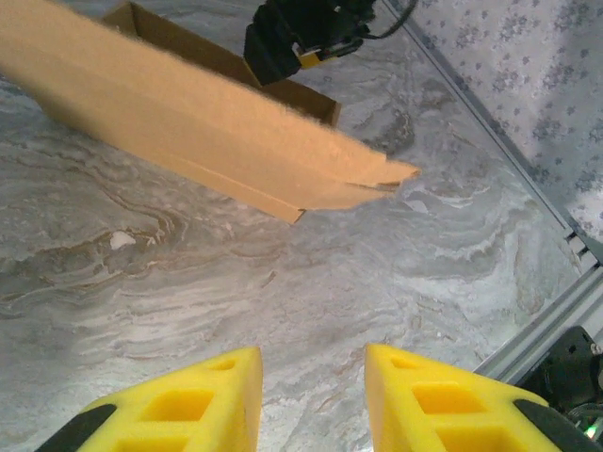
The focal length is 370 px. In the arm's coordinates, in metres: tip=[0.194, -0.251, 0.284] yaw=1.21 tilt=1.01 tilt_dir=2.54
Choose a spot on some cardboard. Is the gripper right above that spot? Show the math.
Cardboard: pixel (126, 77)
Spot straight below the gripper: (201, 415)
Error right in the image ≈ -0.080 m
Error up in the image ≈ 0.144 m
Image right, in the arm's axes = (cos(yaw), sin(yaw)) = (cos(1.21), sin(1.21)) = (0.353, 0.936)
Image up, in the arm's axes = (-sin(yaw), cos(yaw)) = (-0.936, 0.353)
Move = error right × image right + error up × image up = -0.080 × (0.353, 0.936) + 0.144 × (-0.936, 0.353) = (-0.163, -0.024) m
Target = tip + move = (0.194, -0.251) + (-0.163, -0.024) = (0.031, -0.275) m
Distance to move = √((-0.163)² + (-0.024)²) = 0.165 m
Lined up (within 0.02 m)? 0.165 ≥ 0.02, so no
